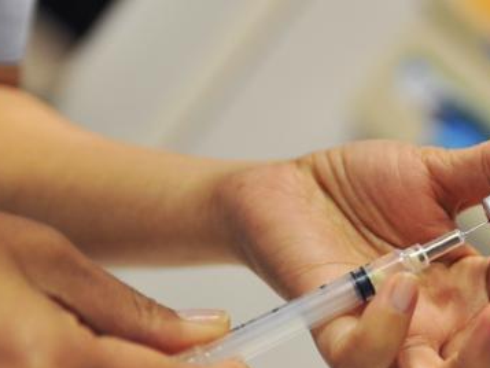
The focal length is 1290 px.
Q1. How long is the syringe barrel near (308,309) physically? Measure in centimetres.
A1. Best guess, 7.0 cm.

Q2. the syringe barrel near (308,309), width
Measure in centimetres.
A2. Close to 0.9 cm.

